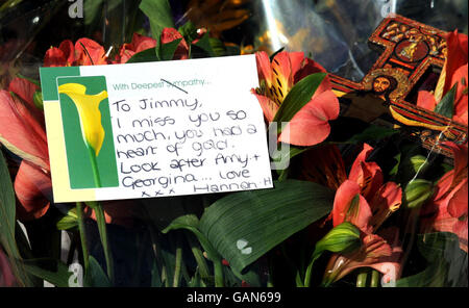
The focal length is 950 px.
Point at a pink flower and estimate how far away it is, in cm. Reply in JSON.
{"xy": [280, 87], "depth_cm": 44.5}
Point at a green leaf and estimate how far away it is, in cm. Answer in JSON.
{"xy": [263, 219], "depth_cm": 43.8}
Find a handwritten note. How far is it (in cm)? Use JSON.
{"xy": [159, 129], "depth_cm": 44.6}
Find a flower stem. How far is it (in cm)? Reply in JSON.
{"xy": [104, 238], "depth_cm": 45.7}
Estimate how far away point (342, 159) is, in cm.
45.1
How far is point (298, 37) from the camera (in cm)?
52.2
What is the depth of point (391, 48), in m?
0.49
